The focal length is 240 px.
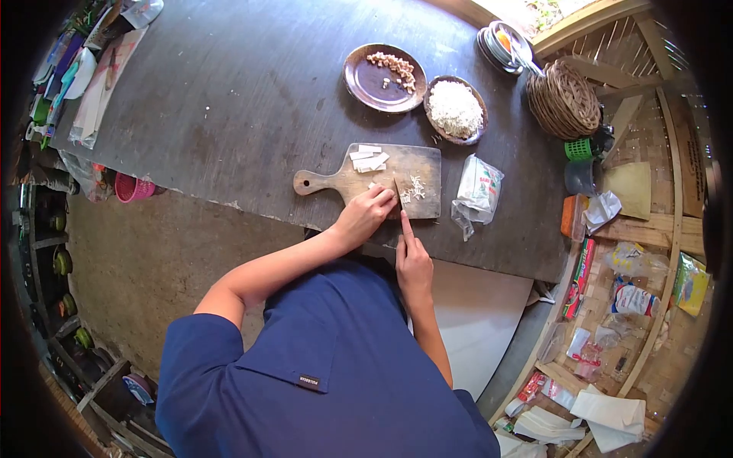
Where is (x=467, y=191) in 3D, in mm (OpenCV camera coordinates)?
(246, -68, 518)

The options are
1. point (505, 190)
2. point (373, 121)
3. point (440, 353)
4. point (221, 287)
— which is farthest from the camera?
point (505, 190)

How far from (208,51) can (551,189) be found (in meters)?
1.144

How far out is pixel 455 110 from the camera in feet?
1.573

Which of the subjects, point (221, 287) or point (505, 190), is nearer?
point (221, 287)

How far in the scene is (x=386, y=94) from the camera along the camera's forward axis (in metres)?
0.477

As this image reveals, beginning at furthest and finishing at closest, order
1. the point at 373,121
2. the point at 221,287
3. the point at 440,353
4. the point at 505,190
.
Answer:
the point at 505,190, the point at 373,121, the point at 440,353, the point at 221,287

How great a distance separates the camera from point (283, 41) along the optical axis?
16.63 inches

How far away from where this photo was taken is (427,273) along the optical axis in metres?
0.447

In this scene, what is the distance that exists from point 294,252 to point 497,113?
0.659m

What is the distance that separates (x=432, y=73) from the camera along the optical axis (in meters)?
0.501

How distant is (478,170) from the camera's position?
1.640 ft

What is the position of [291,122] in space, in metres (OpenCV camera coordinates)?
(-0.154, -0.209, 0.454)

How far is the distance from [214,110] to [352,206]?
1.281 ft

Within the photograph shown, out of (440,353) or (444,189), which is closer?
(440,353)

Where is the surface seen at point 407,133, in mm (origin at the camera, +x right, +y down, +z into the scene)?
(99, -200, 505)

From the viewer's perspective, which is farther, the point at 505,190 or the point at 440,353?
the point at 505,190

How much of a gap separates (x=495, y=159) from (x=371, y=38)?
462mm

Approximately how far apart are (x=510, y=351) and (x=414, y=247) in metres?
0.836

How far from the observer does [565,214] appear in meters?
0.629

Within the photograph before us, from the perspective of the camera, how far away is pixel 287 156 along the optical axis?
45.9cm

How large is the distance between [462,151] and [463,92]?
159mm

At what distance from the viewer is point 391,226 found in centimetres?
52.4
